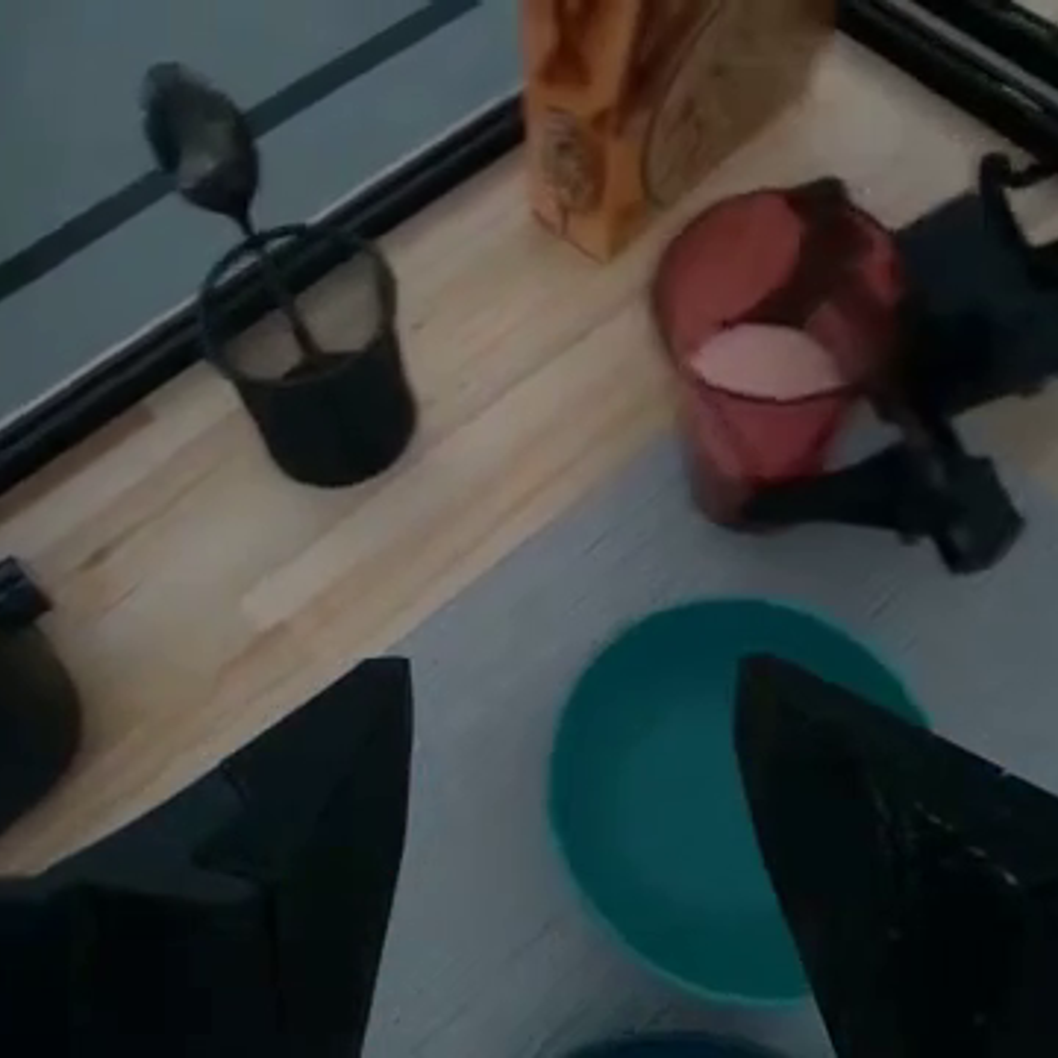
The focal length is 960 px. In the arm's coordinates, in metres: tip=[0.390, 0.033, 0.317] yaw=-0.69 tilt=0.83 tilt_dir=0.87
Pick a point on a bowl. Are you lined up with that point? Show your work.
Bowl: pixel (648, 809)
Going straight down, the gripper lands at: (517, 944)
Offset right in the picture ≈ 0.055 m
Offset up in the picture ≈ 0.052 m
Picture right, in the arm's axes = (cos(yaw), sin(yaw)) = (cos(-0.69), sin(-0.69)) = (0.771, -0.637)
Picture up, in the arm's axes = (-sin(yaw), cos(yaw)) = (0.637, 0.771)
Move = offset right × picture right + offset up × picture up = 0.055 × (0.771, -0.637) + 0.052 × (0.637, 0.771) = (0.076, 0.005) m
Target = tip + move = (0.390, 0.033) + (0.076, 0.005) = (0.466, 0.038) m
Distance to move = √(0.076² + 0.005²) = 0.076 m
Lined up (within 0.02 m)? 0.076 ≥ 0.02, so no
